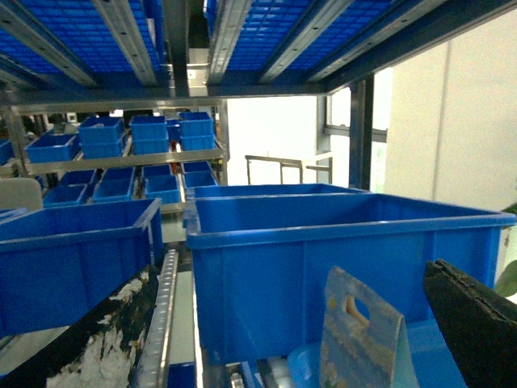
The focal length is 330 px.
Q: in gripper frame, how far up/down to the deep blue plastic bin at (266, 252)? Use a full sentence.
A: The TCP, moving up or down in the gripper frame to center on the deep blue plastic bin at (266, 252), needs to go 18.4 cm down.
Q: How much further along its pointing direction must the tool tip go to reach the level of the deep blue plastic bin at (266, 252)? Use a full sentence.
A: In the gripper's forward direction, the gap from the tips to the deep blue plastic bin at (266, 252) measures 23.3 cm.
